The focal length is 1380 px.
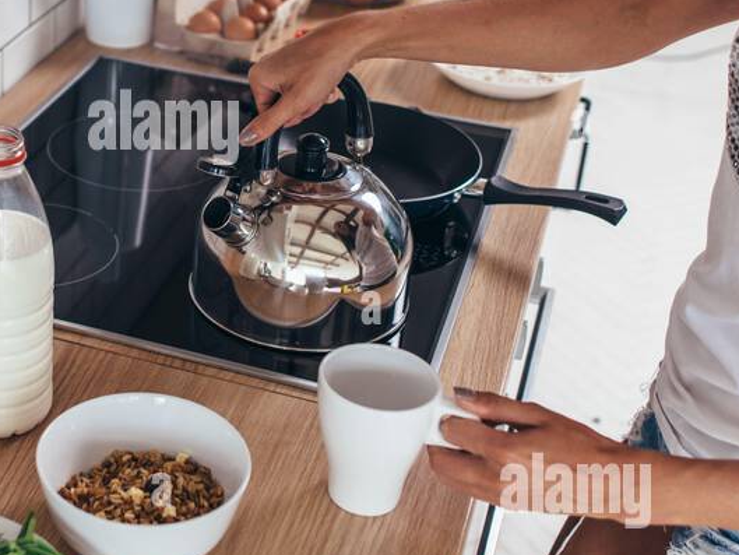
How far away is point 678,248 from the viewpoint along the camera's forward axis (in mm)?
3575

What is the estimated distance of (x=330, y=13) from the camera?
2156 mm

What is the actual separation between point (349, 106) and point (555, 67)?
0.76 feet

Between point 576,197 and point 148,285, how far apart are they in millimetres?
484

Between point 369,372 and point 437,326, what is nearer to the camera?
point 369,372

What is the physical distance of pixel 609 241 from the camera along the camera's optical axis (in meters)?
3.59

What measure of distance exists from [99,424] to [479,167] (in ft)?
2.19

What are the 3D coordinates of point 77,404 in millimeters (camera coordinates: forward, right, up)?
(1186, -252, -111)

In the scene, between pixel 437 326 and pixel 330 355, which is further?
pixel 437 326

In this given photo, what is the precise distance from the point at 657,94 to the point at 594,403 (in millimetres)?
1727

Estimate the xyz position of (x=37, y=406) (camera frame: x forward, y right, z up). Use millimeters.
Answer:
(1175, -286, -112)

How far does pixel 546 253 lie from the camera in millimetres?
3407

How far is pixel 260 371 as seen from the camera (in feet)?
4.26

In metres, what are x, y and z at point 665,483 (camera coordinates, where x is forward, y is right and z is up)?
(1.02, 0.20, -0.14)

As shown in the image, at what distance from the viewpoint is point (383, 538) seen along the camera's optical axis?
44.8 inches

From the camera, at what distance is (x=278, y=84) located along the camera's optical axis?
1412mm

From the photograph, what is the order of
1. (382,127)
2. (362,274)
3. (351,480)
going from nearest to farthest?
(351,480), (362,274), (382,127)

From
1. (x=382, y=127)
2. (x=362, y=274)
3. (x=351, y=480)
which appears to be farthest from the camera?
(x=382, y=127)

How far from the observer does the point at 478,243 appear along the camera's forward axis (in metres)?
1.55

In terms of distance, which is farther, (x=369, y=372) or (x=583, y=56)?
(x=583, y=56)

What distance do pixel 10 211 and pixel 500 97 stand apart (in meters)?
0.93

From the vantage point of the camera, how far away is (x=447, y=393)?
1273 millimetres

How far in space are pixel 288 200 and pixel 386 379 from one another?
0.81 feet
